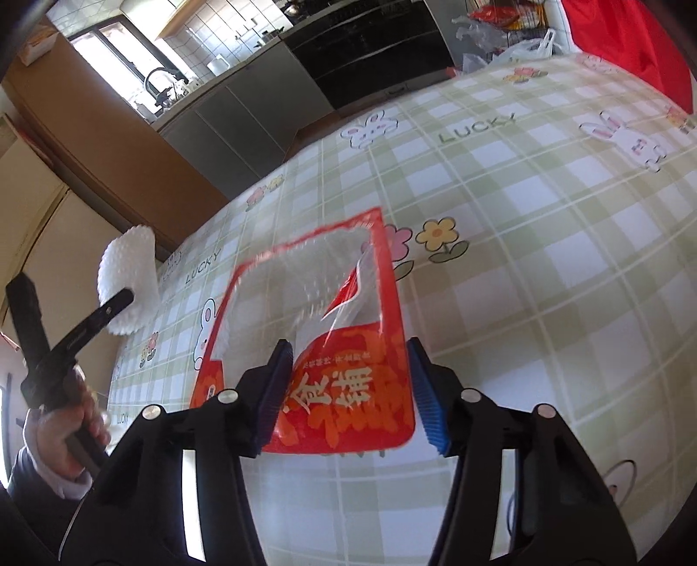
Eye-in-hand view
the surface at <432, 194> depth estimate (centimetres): 20.5
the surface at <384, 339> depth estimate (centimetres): 11.5
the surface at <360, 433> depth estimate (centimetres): 9.6
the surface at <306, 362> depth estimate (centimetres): 11.8
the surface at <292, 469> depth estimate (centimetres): 14.2
